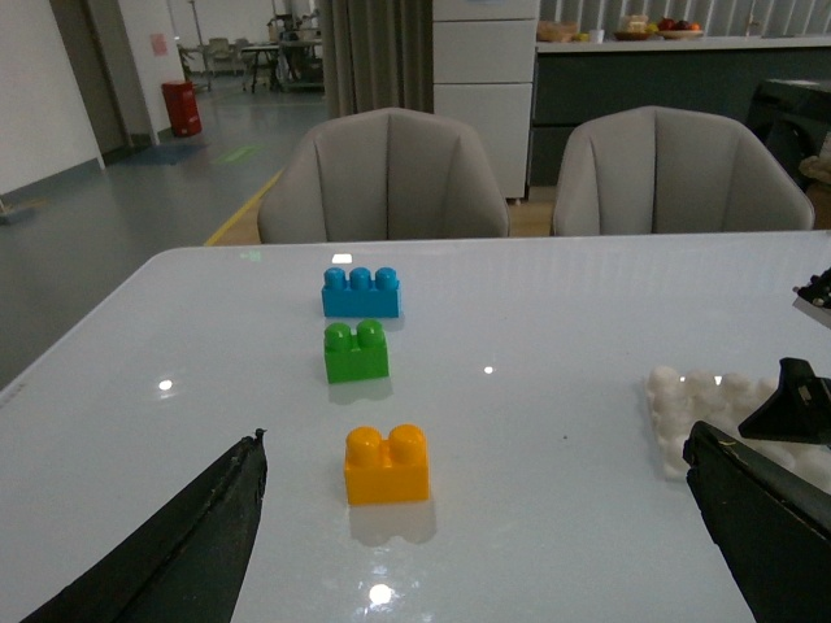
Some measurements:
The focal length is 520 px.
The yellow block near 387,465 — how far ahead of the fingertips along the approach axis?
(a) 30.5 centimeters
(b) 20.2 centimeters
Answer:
(b) 20.2 centimeters
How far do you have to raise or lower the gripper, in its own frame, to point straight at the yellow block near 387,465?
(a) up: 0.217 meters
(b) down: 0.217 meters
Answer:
(b) down: 0.217 meters
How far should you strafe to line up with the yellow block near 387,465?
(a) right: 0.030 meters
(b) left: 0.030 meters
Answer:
(b) left: 0.030 meters
